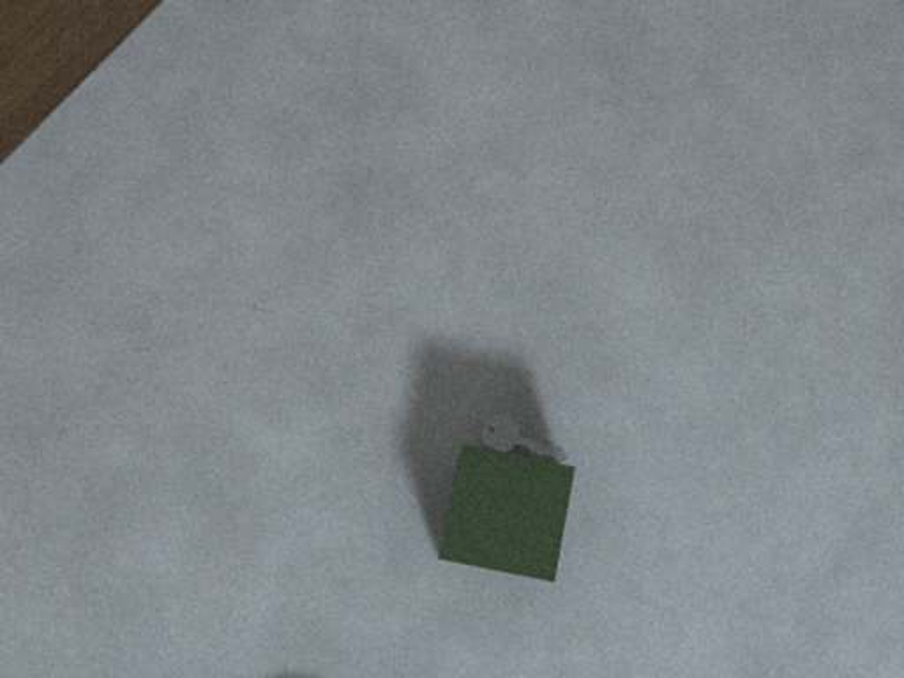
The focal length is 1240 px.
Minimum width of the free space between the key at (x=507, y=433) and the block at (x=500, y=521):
0.005 metres
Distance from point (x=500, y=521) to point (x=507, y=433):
0.078 metres
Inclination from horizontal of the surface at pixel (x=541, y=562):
0°
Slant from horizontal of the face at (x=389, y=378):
0°
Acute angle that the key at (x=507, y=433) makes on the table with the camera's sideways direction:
22°
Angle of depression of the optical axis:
80°
